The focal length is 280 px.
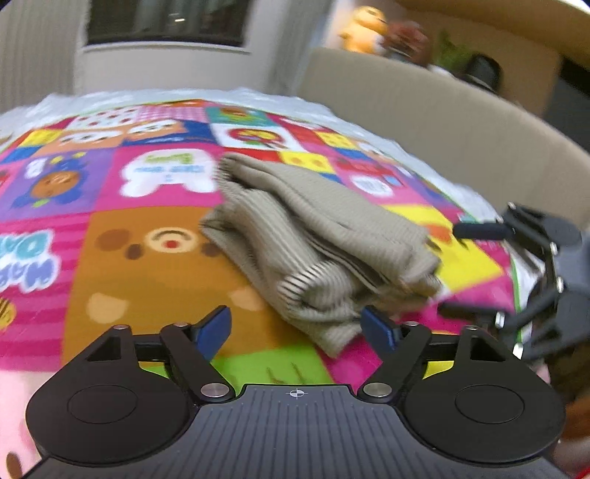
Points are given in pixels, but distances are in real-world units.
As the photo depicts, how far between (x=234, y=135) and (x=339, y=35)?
3.707 ft

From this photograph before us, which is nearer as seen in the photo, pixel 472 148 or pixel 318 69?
pixel 472 148

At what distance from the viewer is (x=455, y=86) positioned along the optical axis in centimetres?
69.1

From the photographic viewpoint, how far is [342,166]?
0.523 metres

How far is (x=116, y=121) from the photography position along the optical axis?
52.7 centimetres

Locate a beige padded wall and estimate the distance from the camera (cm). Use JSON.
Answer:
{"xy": [423, 122], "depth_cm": 81.8}

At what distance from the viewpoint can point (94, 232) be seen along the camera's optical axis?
9.09 inches

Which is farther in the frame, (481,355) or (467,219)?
(467,219)

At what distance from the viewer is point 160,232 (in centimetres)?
25.9

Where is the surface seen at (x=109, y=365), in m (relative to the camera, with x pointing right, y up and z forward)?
(-0.053, -0.035, 0.059)

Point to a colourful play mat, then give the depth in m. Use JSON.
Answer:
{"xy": [147, 258], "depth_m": 0.227}

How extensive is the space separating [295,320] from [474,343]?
0.128 m

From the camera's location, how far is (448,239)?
1.331 ft

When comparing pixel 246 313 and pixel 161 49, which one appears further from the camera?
pixel 161 49

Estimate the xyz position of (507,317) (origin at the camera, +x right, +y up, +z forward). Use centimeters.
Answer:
(13.5, -4.7, 13.3)

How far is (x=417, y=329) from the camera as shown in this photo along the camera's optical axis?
0.302 feet

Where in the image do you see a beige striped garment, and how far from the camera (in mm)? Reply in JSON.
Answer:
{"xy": [316, 243], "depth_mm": 182}

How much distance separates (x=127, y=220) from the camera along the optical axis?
25.9 cm

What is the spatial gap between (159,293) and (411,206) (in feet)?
1.414

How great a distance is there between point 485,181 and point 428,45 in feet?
2.883
